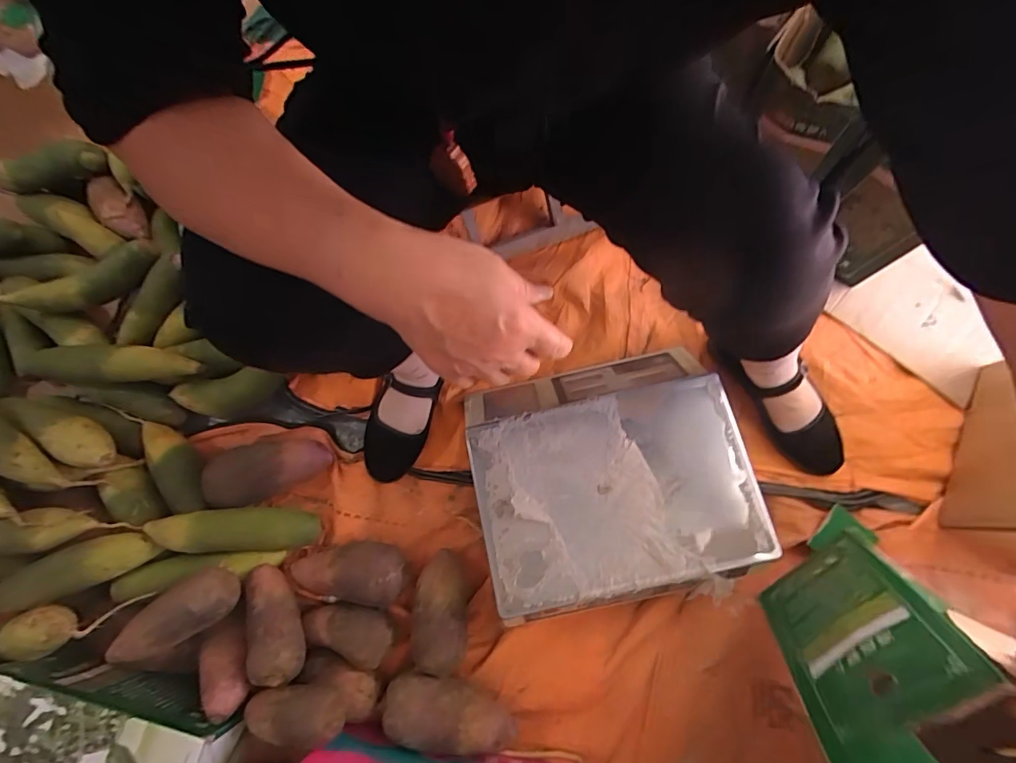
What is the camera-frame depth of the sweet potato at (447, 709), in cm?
57.1
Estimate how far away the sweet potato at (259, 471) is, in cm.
66.8
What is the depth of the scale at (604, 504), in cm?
62.7
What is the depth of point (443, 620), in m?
0.57
